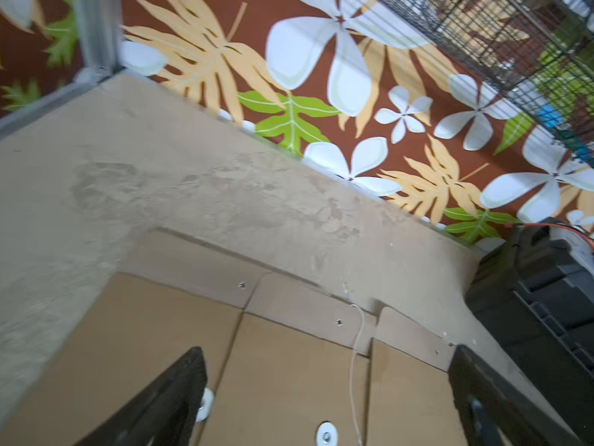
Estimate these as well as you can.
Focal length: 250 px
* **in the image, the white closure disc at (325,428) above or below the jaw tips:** below
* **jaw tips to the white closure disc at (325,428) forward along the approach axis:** 3 inches
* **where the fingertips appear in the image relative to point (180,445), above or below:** above
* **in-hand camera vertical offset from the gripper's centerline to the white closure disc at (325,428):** 8 inches down
